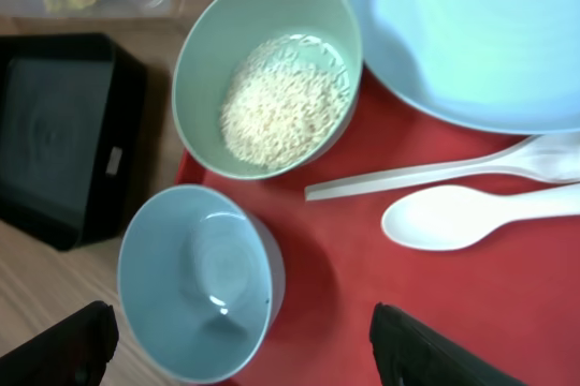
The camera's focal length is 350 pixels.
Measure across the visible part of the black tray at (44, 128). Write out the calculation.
Actual size ≈ 18.9 cm
Edges: (35, 236), (69, 34)
Size in the image = √((69 − 35)² + (236 − 34)²) = 205 px
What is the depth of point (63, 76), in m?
0.369
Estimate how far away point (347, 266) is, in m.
0.212
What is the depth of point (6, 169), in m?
0.419
